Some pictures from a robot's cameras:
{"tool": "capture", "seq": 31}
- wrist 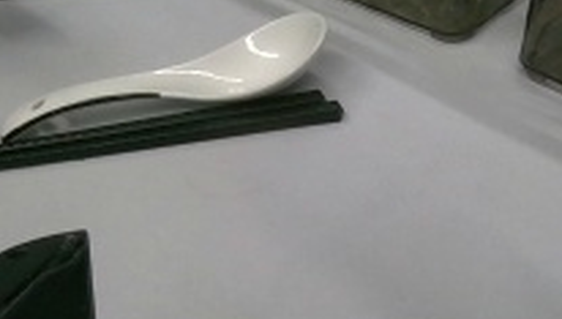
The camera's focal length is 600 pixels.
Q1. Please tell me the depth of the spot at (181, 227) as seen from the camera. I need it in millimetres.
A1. 194

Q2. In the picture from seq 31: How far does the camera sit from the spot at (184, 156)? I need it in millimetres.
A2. 219

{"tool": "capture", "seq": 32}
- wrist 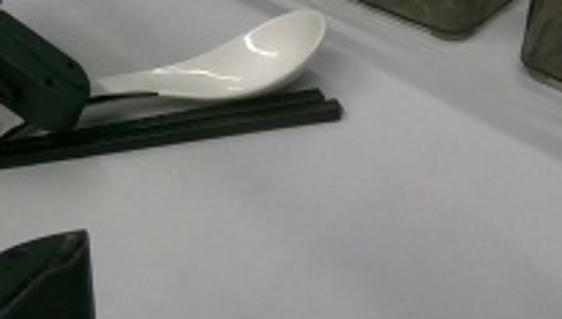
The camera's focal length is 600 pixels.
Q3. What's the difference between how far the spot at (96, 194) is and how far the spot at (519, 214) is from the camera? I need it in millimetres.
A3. 35

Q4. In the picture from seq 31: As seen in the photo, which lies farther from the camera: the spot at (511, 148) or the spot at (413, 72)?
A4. spot at (413, 72)

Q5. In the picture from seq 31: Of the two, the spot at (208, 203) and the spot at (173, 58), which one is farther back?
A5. spot at (173, 58)

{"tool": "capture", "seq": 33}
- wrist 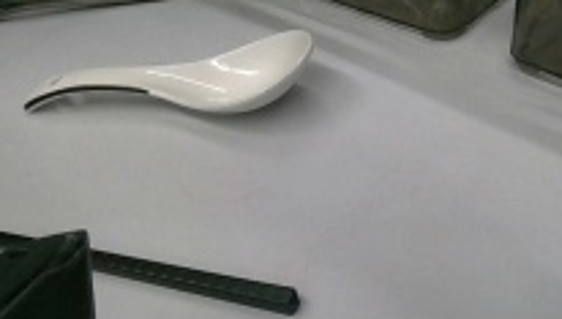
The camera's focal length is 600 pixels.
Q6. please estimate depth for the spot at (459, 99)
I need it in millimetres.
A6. 216

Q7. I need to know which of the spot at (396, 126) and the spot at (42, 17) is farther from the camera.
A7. spot at (42, 17)

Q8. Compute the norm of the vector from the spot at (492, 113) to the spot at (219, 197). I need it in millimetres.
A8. 100

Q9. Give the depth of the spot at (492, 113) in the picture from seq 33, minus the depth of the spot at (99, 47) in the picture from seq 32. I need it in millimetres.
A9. -74

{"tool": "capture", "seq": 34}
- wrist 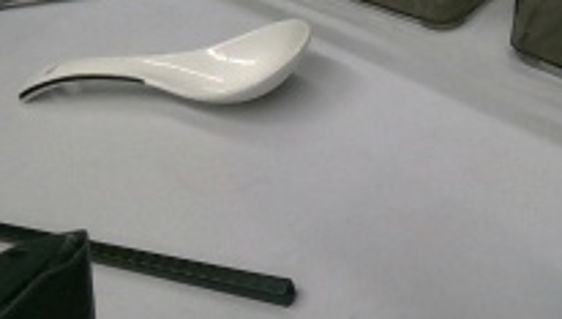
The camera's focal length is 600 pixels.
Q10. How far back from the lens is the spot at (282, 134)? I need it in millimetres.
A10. 215

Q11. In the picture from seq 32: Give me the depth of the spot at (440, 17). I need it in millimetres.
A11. 240

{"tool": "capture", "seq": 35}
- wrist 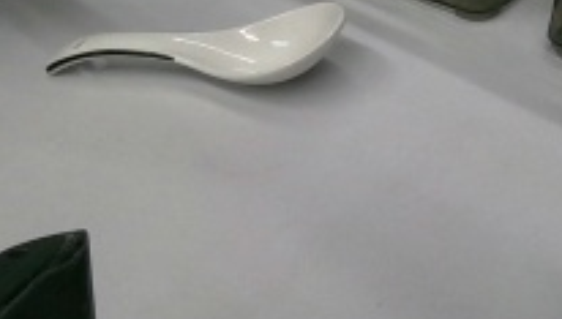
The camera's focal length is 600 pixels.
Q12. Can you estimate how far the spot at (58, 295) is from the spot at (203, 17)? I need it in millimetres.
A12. 218

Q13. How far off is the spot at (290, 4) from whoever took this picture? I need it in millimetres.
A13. 272

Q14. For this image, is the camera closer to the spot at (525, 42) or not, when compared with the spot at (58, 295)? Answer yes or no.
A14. No.

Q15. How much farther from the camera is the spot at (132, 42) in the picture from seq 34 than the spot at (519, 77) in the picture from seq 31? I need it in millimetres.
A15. 62

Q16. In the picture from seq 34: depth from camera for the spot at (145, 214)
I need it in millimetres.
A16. 199

